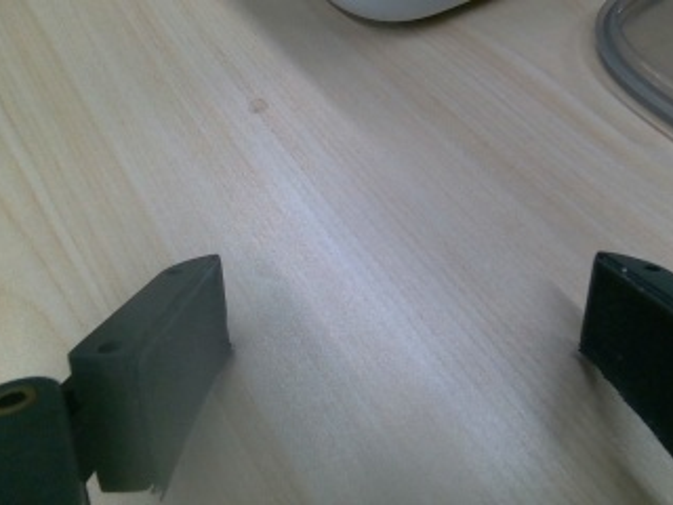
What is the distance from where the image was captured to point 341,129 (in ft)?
0.439

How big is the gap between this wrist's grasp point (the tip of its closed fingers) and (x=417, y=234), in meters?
0.012

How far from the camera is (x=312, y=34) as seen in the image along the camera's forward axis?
156 mm

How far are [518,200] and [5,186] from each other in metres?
0.141

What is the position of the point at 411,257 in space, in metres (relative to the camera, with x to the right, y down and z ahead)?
(0.018, 0.001, 0.112)

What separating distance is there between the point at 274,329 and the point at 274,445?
25mm

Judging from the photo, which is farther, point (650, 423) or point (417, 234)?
point (417, 234)

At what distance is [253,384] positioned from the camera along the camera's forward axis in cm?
10.0

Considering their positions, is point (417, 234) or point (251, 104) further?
point (251, 104)

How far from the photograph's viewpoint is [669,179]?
0.383 ft

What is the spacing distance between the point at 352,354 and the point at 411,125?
7.0cm

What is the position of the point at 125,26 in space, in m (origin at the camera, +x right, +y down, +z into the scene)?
(-0.074, -0.080, 0.165)

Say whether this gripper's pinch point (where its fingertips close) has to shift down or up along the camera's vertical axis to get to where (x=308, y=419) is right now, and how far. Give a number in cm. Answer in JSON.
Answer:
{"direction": "down", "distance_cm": 2.8}

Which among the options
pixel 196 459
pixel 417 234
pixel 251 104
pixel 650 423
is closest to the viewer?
pixel 650 423

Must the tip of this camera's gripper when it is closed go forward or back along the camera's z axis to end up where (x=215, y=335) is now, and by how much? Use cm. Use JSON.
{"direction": "back", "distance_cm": 2.0}

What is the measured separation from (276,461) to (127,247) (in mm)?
66

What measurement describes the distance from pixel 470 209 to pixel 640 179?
1.88 inches

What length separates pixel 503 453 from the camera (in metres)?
0.089

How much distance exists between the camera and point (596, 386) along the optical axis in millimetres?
94

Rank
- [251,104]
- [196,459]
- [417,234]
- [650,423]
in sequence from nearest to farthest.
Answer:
[650,423] → [196,459] → [417,234] → [251,104]

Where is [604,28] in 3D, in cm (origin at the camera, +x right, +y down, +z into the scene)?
(8.9, -7.5, 14.5)

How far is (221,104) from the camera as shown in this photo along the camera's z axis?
0.466 feet

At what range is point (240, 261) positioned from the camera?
11.5 cm

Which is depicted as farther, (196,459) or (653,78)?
(653,78)

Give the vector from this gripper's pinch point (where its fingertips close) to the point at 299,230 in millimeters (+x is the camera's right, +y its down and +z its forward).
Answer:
(-25, -12, 6)

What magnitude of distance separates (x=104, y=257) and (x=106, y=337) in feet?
0.211

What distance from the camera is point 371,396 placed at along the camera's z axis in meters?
0.097
